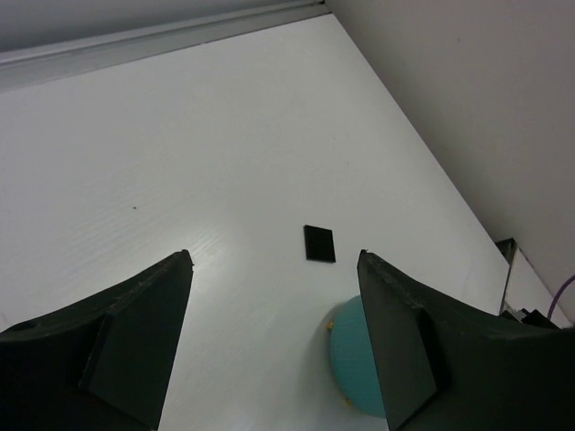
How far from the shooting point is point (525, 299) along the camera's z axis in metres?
0.788

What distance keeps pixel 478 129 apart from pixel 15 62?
82.0 cm

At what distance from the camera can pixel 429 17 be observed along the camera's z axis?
733mm

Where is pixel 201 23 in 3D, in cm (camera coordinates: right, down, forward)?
(-12.4, -27.7, 51.1)

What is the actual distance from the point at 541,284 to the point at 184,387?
2.964 feet

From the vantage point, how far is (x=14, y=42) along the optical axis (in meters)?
0.344

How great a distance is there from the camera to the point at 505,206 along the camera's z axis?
2.739 ft

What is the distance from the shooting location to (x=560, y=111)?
69.0 centimetres

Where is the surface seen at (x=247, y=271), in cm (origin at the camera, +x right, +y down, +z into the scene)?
(-4.6, 6.4, 40.6)

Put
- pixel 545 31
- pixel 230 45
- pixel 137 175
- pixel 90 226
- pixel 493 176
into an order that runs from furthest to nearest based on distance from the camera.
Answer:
pixel 493 176 → pixel 545 31 → pixel 230 45 → pixel 137 175 → pixel 90 226

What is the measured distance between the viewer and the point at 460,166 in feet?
2.780

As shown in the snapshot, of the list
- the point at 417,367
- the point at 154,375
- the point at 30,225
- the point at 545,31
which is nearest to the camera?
the point at 417,367

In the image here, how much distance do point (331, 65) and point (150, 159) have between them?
439 millimetres

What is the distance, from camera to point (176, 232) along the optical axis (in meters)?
0.373

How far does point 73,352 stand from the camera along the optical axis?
7.0cm

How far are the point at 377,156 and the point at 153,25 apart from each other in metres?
0.415

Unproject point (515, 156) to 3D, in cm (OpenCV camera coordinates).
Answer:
(49.9, -12.9, 77.2)

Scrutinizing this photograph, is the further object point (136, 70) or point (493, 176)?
point (493, 176)

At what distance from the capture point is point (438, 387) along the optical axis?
0.229 feet

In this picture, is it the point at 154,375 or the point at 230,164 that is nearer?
the point at 154,375

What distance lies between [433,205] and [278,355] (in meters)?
0.475

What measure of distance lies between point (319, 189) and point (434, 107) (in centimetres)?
45.9

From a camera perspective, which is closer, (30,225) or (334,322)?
(30,225)
